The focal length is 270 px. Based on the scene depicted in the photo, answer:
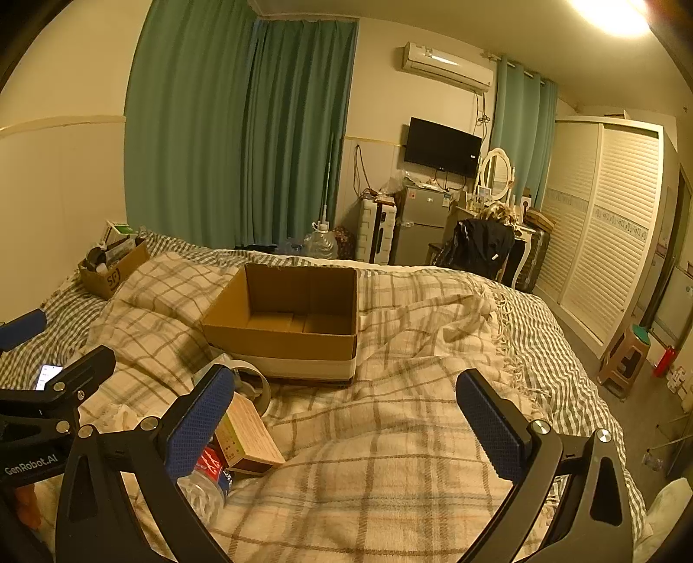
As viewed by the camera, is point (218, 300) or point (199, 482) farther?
point (218, 300)

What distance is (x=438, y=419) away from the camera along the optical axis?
24.1 cm

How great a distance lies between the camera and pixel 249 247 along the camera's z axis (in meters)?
2.477

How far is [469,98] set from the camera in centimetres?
190.1

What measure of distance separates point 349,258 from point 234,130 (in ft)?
5.124

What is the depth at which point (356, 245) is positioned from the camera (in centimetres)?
229.8

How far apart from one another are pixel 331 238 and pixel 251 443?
1.833m

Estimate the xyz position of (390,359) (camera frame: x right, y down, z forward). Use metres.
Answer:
(0.070, 0.110, 0.412)

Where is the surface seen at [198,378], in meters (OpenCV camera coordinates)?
(-0.211, 0.125, 0.323)

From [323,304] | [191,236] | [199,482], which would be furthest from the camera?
[191,236]

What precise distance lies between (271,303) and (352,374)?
0.234 meters

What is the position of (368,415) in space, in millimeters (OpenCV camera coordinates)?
(24, 135, 268)

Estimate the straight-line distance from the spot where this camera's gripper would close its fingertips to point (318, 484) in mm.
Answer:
147

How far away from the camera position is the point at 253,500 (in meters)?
0.173

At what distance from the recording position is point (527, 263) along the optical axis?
2.258m

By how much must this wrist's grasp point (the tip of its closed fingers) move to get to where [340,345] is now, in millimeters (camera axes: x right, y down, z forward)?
(-9, 34, 209)

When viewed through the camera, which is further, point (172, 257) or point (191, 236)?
point (191, 236)

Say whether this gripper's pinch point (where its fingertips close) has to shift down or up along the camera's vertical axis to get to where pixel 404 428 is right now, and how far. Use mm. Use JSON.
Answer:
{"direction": "down", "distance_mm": 100}

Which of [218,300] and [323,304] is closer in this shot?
[218,300]

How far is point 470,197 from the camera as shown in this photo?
2181 millimetres

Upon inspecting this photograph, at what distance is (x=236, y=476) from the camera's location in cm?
21.5

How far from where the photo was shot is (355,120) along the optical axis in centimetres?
206.4

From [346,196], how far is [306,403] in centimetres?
228.5

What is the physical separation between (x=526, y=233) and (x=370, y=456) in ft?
8.520

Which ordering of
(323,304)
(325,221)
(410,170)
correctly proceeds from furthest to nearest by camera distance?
(325,221) → (410,170) → (323,304)

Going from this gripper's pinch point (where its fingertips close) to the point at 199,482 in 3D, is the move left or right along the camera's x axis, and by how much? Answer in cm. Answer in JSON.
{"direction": "left", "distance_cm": 12.2}

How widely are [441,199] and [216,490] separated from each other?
7.500 feet
